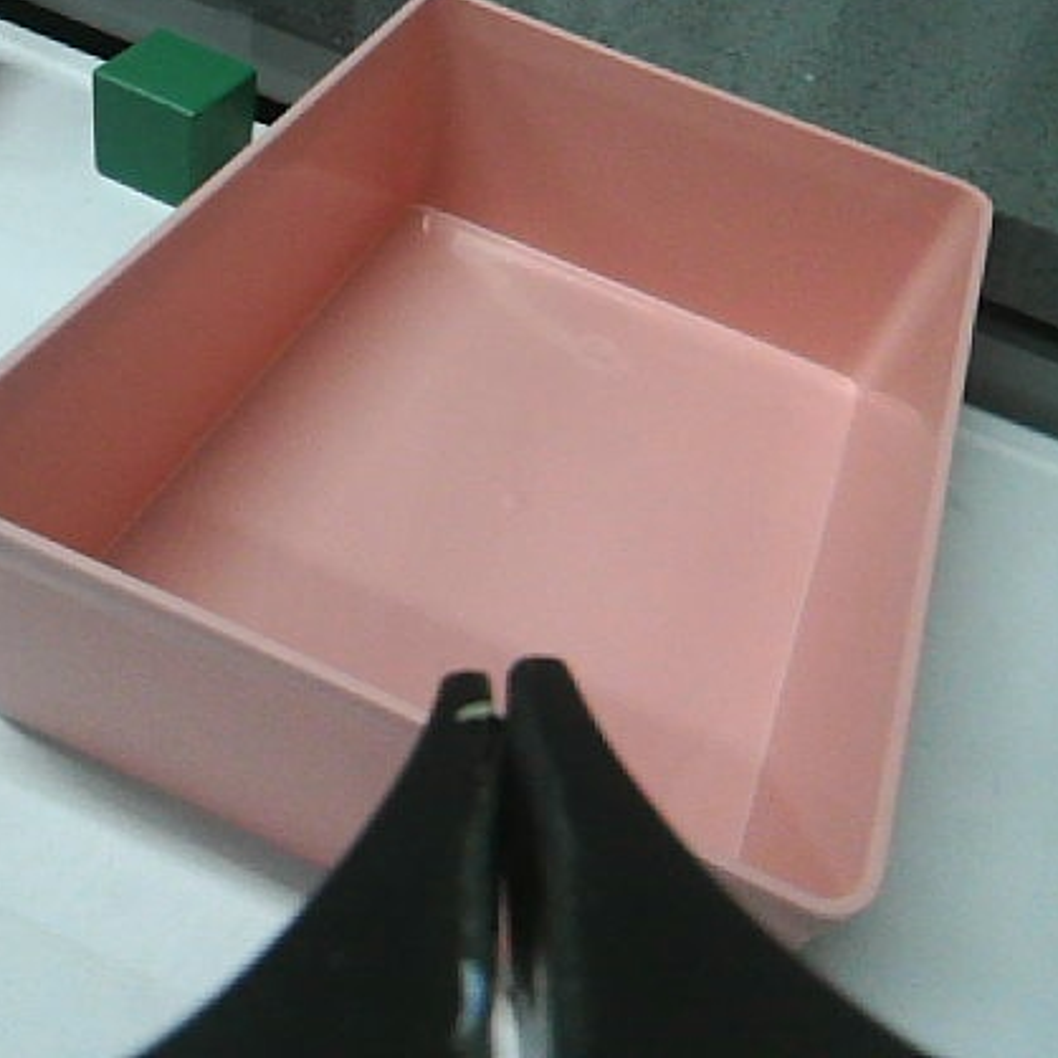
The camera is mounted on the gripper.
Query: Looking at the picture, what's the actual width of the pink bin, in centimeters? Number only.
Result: 25.6
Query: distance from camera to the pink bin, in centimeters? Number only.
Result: 51.9
